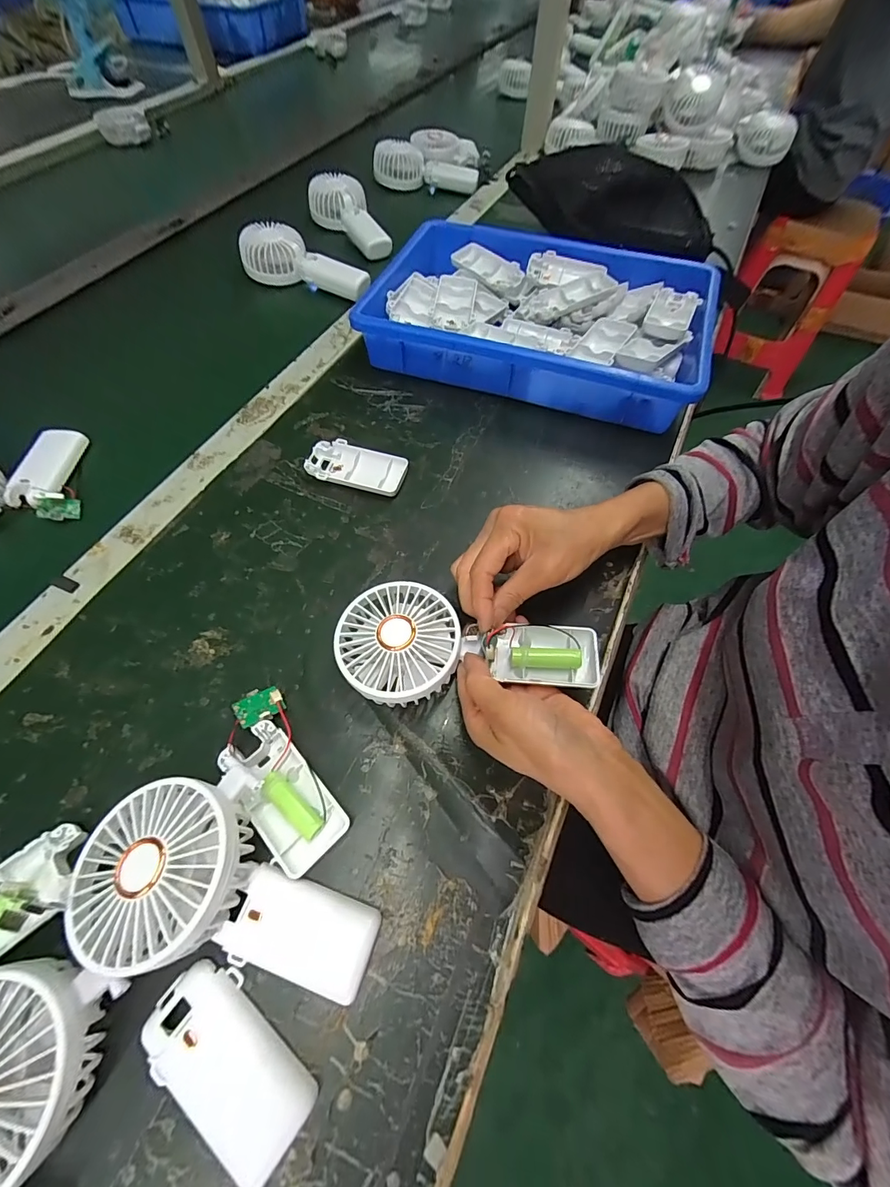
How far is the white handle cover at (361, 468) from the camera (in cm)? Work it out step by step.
Edge pixels: (309, 454), (403, 481)
Actual size ≈ 9.5 cm
Size in pixels = √((403 − 309)² + (481 − 454)²) = 98 px
Focal length ≈ 420 px
Distance = focal length × actual size ÷ size in pixels = 420 × 9.5 ÷ 98 = 40.7 cm
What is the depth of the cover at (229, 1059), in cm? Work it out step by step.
Edge pixels: (168, 989), (290, 1146)
Actual size ≈ 10.2 cm
Size in pixels = √((290 − 168)² + (1146 − 989)²) = 199 px
Distance = focal length × actual size ÷ size in pixels = 420 × 10.2 ÷ 199 = 21.5 cm
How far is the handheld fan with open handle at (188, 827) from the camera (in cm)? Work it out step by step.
Edge pixels: (73, 955), (304, 758)
Actual size ≈ 18.1 cm
Size in pixels = √((304 − 73)² + (955 − 758)²) = 304 px
Distance = focal length × actual size ÷ size in pixels = 420 × 18.1 ÷ 304 = 25.0 cm
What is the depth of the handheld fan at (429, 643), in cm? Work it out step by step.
Edge pixels: (334, 656), (596, 632)
Actual size ≈ 18.5 cm
Size in pixels = √((596 − 334)² + (656 − 632)²) = 263 px
Distance = focal length × actual size ÷ size in pixels = 420 × 18.5 ÷ 263 = 29.5 cm
